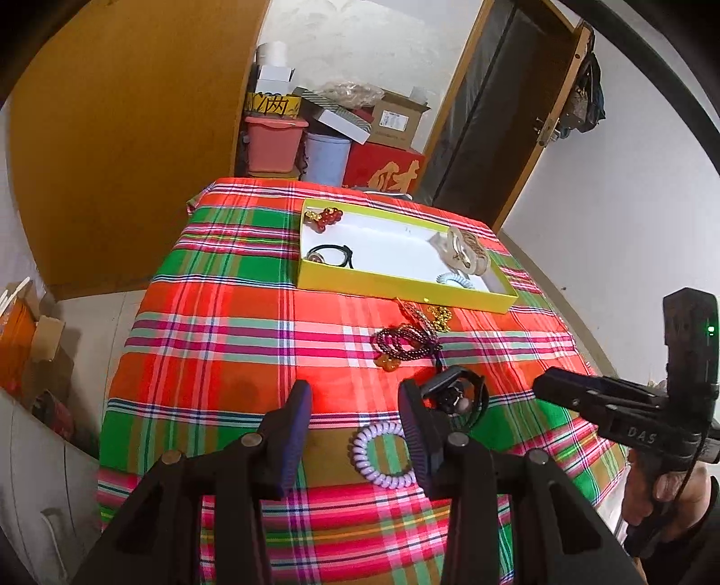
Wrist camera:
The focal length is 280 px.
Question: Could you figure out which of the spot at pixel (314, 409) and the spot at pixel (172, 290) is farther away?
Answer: The spot at pixel (172, 290), I'd say.

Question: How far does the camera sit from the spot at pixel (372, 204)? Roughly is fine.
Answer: 461 mm, roughly.

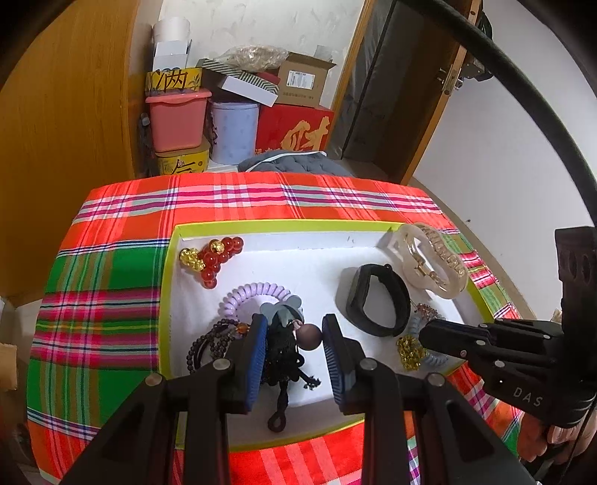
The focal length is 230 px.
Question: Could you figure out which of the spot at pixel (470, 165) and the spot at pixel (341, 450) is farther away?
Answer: The spot at pixel (470, 165), I'd say.

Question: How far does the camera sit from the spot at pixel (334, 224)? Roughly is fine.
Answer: 204 mm, roughly.

